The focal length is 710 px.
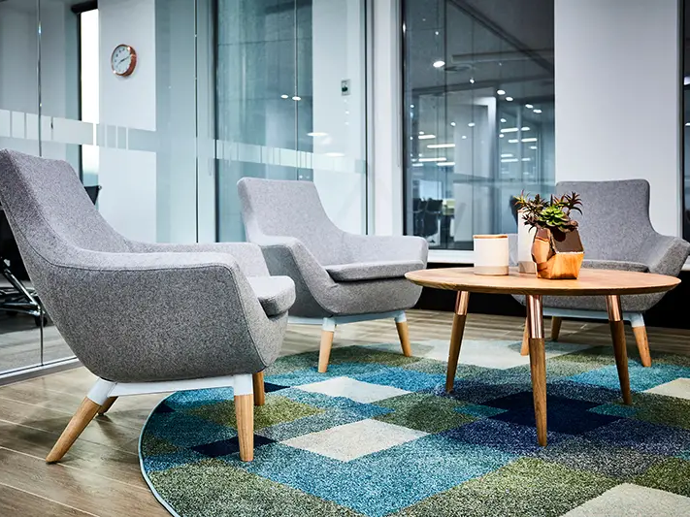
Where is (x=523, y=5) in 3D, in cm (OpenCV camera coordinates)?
(139, -197, 552)

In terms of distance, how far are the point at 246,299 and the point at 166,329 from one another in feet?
0.77

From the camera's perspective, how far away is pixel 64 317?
200cm

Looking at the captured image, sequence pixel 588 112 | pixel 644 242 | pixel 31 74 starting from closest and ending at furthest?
pixel 31 74, pixel 644 242, pixel 588 112

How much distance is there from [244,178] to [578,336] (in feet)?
7.23

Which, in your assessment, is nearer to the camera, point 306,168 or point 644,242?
point 644,242

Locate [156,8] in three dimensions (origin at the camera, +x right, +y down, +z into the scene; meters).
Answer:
(-1.05, -1.40, 3.96)

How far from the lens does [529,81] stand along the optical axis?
5493 millimetres

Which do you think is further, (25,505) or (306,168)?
(306,168)

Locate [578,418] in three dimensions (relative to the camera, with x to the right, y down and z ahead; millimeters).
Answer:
(805, 551, 2438)

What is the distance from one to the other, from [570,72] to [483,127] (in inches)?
33.0

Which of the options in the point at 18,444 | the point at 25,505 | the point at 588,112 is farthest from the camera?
the point at 588,112

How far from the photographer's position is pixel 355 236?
409cm

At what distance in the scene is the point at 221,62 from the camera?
174 inches

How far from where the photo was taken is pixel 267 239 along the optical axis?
3.35 m

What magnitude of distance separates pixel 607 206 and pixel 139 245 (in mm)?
2807

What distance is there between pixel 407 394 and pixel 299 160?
2874mm

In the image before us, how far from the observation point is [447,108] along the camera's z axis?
5.92 metres

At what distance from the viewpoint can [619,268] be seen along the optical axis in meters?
3.50

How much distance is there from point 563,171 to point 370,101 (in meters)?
1.79

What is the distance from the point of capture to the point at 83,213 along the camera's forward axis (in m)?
2.38

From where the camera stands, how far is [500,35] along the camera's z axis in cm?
564

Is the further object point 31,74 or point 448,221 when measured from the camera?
point 448,221
